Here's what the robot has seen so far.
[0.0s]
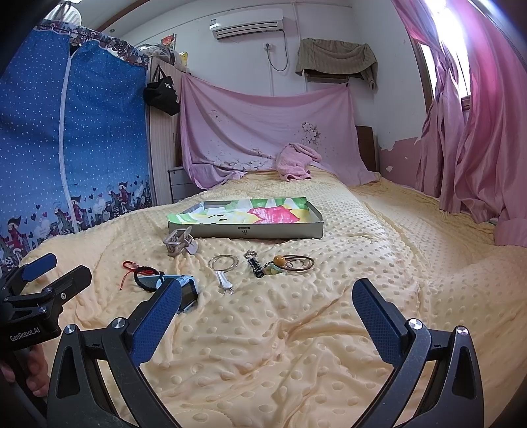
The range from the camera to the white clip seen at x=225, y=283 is 26.9 cm.
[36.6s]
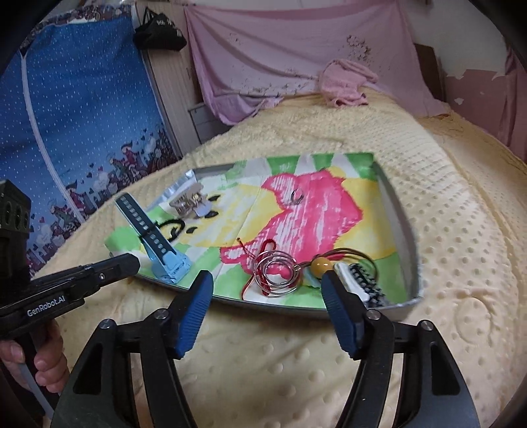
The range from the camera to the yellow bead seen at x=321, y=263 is 16.4 cm.
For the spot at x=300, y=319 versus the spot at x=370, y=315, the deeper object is the spot at x=300, y=319.
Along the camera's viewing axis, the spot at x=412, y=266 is 13.3 cm out.
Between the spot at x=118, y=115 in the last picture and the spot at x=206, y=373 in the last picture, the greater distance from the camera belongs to the spot at x=118, y=115 in the last picture.
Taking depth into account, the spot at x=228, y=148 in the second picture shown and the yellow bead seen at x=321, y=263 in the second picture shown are 41.2 cm apart.
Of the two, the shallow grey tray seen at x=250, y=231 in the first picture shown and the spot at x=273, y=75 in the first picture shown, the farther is the spot at x=273, y=75 in the first picture shown.
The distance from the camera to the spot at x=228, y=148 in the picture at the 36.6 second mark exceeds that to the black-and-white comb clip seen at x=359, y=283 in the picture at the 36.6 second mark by 33.1 cm.
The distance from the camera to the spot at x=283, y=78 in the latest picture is 104.5 cm.
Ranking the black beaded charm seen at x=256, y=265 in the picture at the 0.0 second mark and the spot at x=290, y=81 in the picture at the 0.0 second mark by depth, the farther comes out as the spot at x=290, y=81 in the picture at the 0.0 second mark.
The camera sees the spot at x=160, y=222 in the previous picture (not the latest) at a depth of 51.1 cm.
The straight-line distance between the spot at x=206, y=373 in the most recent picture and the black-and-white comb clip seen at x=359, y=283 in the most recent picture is 14.5 cm.
